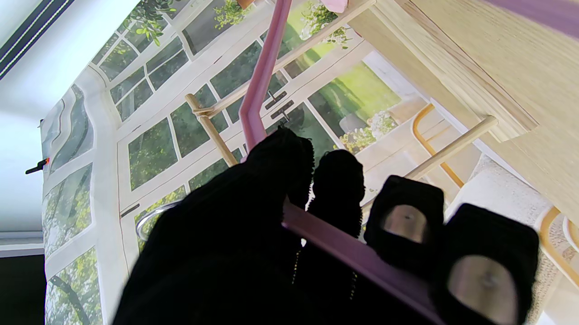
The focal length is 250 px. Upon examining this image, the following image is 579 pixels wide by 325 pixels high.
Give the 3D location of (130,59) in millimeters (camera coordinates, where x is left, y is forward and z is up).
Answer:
(629, 929, 395)

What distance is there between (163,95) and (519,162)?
915mm

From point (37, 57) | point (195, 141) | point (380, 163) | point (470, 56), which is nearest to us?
point (470, 56)

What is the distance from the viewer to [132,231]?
0.66 metres

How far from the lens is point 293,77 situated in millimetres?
689

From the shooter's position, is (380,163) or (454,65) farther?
(380,163)

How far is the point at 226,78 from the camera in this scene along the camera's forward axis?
75.7 centimetres

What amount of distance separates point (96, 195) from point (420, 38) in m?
0.92

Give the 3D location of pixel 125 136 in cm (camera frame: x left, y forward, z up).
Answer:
(55.6, 79.9, 8.8)

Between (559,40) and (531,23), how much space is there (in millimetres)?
25

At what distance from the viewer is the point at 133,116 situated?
822 millimetres

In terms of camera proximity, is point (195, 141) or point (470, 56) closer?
point (470, 56)

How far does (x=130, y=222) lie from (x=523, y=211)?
34.32 inches

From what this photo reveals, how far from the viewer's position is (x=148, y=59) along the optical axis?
0.90 meters

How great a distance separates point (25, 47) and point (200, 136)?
78.8 cm

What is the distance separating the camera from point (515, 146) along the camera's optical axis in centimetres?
31.3

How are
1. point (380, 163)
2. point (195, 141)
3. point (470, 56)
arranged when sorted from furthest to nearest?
point (195, 141)
point (380, 163)
point (470, 56)

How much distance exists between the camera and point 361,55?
0.63 meters

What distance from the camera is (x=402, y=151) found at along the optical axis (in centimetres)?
53.3

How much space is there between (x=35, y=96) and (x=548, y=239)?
1.60 m

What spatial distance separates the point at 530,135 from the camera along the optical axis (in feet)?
0.91

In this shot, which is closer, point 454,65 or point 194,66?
point 454,65

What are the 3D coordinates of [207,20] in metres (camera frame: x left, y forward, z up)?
(0.312, 0.868, 0.507)
